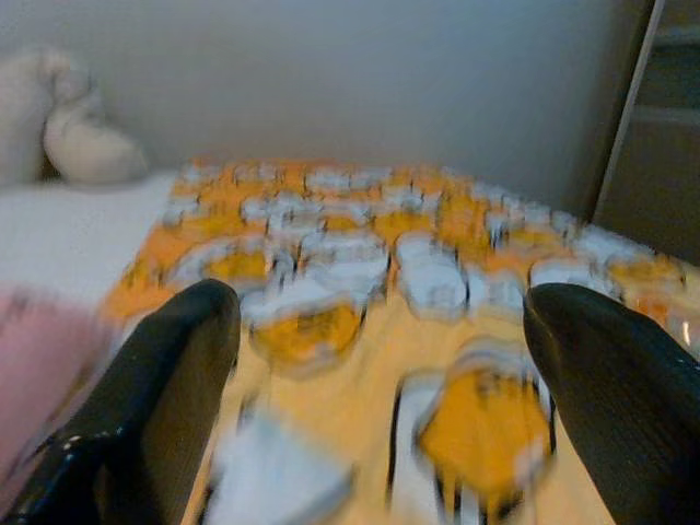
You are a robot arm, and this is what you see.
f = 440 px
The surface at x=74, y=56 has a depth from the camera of 0.984 meters.
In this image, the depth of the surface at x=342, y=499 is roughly 0.226 meters.
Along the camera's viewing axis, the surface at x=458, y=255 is 0.687 meters out.
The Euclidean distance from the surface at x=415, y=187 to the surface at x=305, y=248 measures 0.488 meters.
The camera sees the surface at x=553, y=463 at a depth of 0.324 meters.
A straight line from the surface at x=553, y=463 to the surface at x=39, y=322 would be 0.385 meters long.
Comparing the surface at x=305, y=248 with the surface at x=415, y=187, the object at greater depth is the surface at x=415, y=187.
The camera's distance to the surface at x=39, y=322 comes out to 0.319 meters.
